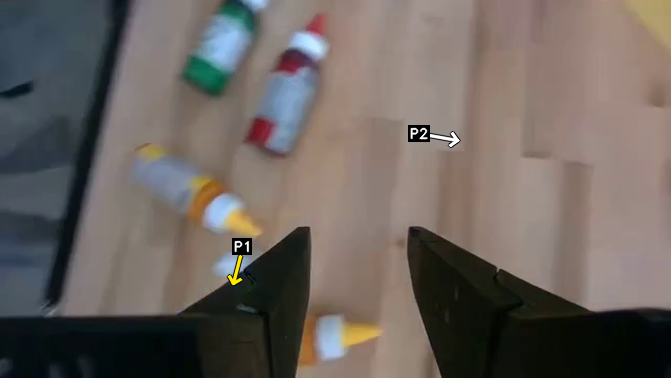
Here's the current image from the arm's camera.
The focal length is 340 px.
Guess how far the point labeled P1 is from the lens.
~3 inches
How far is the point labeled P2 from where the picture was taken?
~10 inches
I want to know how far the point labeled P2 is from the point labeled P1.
~9 inches
